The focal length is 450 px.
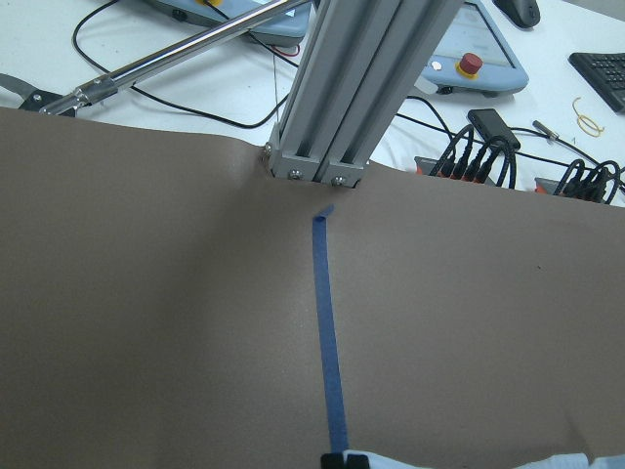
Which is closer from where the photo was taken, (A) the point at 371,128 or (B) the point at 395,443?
(B) the point at 395,443

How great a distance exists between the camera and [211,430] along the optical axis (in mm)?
220

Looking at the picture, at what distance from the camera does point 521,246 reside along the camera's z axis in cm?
36.2

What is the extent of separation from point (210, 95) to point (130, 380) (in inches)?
14.15

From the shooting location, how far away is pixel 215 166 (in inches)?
12.12

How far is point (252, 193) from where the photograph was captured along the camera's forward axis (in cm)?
30.5

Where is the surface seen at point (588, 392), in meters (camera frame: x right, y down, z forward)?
(0.185, 0.104, 0.305)

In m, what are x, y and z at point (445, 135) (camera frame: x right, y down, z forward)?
(0.174, -0.133, 0.594)

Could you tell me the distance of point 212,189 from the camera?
297 millimetres

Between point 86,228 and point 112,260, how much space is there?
0.084ft

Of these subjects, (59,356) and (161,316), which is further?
(161,316)

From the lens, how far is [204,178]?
0.300 meters

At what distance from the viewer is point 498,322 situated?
31.3cm

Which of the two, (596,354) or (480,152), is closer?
(596,354)

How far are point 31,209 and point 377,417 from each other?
223mm

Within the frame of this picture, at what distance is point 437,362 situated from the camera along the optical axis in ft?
0.922

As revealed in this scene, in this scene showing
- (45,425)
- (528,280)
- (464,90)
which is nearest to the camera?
(45,425)

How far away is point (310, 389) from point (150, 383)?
0.270 ft

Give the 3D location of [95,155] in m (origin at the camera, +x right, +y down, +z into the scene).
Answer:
(-0.136, -0.051, 0.284)

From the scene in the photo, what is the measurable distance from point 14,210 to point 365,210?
21.8 cm

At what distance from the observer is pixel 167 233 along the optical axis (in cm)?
27.0

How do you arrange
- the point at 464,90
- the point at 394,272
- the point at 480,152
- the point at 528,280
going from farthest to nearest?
the point at 464,90, the point at 480,152, the point at 528,280, the point at 394,272

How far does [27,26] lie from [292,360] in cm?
46.2
